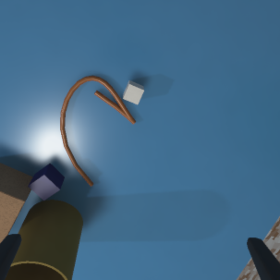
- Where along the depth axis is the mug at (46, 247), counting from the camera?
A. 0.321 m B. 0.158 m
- A
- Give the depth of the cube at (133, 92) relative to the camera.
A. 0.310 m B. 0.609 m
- A
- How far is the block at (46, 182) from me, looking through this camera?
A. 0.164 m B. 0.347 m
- B
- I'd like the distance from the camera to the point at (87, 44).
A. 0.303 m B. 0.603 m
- A
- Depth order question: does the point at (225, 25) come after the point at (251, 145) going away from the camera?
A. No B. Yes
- A
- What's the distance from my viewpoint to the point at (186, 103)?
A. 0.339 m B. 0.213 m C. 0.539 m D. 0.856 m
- A
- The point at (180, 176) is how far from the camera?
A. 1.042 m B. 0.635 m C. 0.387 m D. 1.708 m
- C
